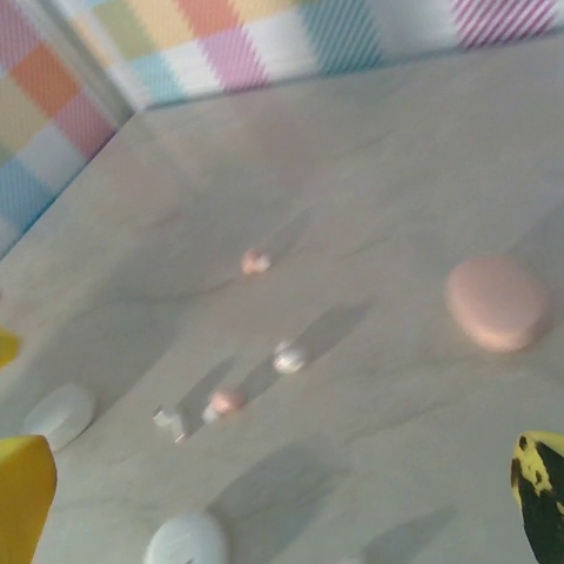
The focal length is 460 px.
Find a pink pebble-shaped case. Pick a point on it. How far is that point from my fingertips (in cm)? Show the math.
Where the fingertips would meet: at (281, 457), depth: about 9.3 cm
Pink pebble-shaped case: at (497, 302), depth: about 25.2 cm
Forward = object depth - fingertip depth = 25.2 - 9.3 = 15.9 cm
Right of the fingertips: about 12.1 cm
Down from the fingertips: about -2.5 cm
Straight-line distance = sqrt(forward^2 + right^2 + down^2) = sqrt(15.9^2 + 12.1^2 + (-2.5)^2) = 20.1 cm
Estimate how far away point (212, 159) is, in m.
0.571
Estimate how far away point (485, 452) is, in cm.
23.1
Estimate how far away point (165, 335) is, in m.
0.403
